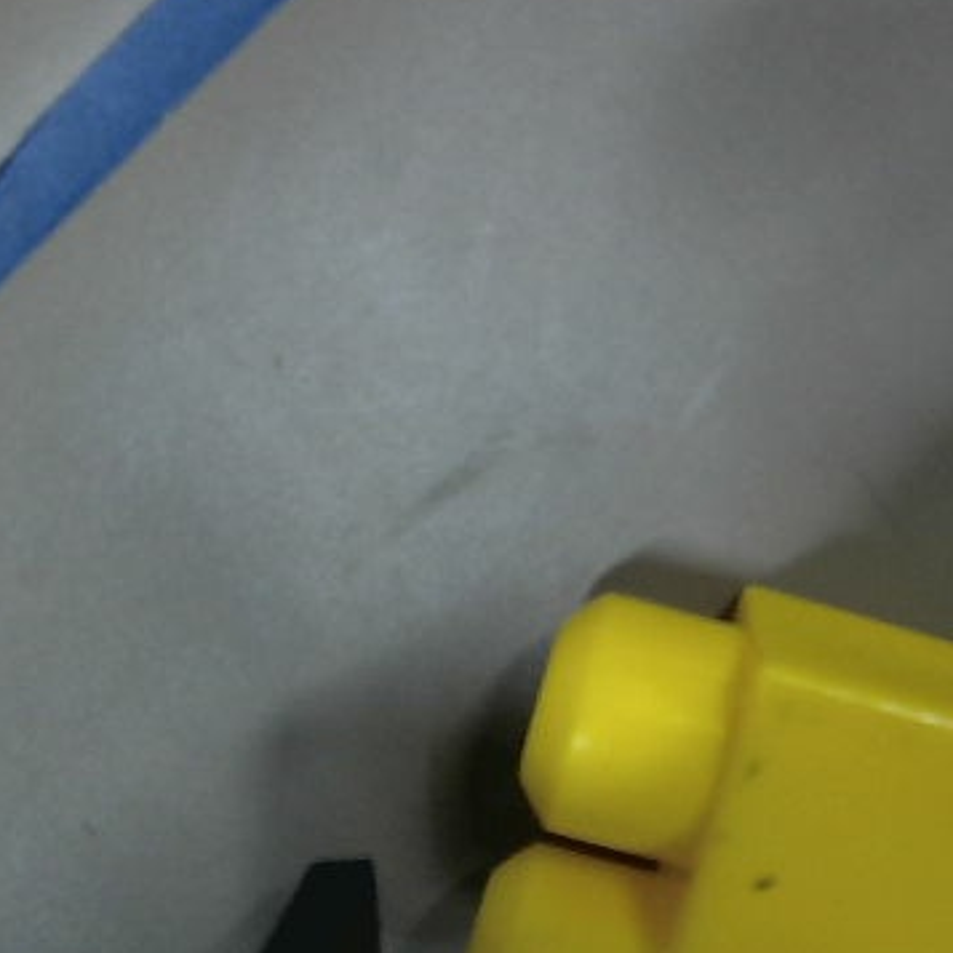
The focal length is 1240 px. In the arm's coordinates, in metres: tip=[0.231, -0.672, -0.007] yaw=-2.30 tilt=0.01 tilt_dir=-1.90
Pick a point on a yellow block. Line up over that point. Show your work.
Yellow block: pixel (844, 810)
Spot straight below the gripper: (759, 878)
Error right in the image ≈ 0.006 m
Error up in the image ≈ 0.025 m
Image right, in the arm's axes = (cos(yaw), sin(yaw)) = (cos(-2.30), sin(-2.30)) = (-0.666, -0.746)
Image up, in the arm's axes = (-sin(yaw), cos(yaw)) = (0.746, -0.666)
Move = error right · image right + error up · image up = 0.006 · (-0.666, -0.746) + 0.025 · (0.746, -0.666) = (0.015, -0.021) m
Target = tip + move = (0.231, -0.672) + (0.015, -0.021) = (0.246, -0.693) m
Length of the move = √(0.015² + (-0.021)²) = 0.026 m
Lined up before the move (within 0.02 m)? 0.026 ≥ 0.02, so no
